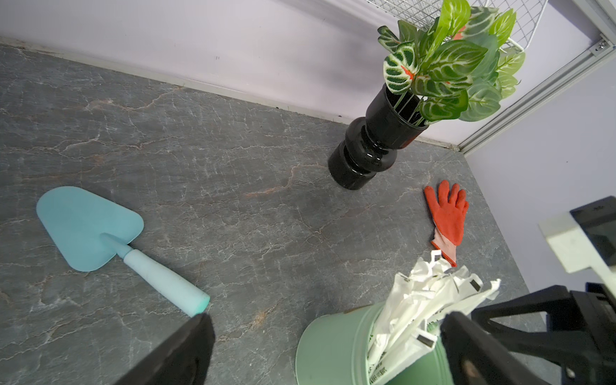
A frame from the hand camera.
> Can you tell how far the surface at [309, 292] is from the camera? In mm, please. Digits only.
354
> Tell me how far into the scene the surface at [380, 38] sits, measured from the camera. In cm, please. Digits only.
30.4
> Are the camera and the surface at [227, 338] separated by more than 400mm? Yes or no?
no
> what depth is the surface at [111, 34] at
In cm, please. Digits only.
37.9
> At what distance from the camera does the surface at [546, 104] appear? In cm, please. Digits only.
60.3
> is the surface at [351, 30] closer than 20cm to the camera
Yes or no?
no
